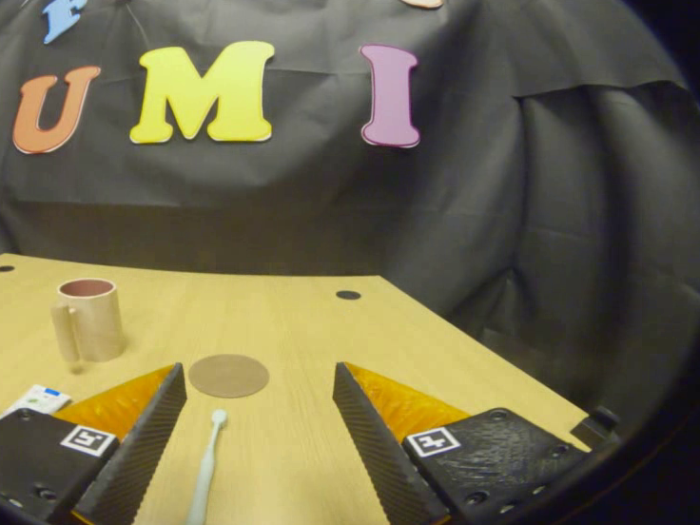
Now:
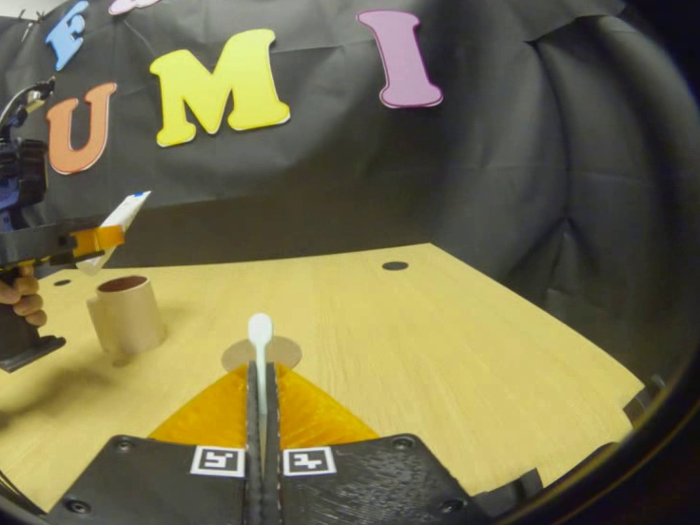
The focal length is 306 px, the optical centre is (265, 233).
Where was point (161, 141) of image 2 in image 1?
[134, 137]
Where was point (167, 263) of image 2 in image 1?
[119, 264]
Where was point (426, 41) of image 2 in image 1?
[418, 83]
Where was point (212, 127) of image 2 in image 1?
[190, 133]
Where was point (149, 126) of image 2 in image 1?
[125, 120]
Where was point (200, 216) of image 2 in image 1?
[159, 220]
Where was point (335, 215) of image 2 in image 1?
[293, 238]
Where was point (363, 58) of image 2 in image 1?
[355, 90]
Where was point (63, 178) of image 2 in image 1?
[23, 157]
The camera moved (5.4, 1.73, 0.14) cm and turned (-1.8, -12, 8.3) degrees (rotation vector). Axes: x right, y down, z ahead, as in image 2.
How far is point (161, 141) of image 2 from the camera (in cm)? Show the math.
In image 1: (134, 137)
Lens distortion: too large to triangulate
Estimated depth ≈ 74.4 cm
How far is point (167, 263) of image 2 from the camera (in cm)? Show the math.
In image 1: (119, 264)
Lens distortion: too large to triangulate
Estimated depth ≈ 80.5 cm
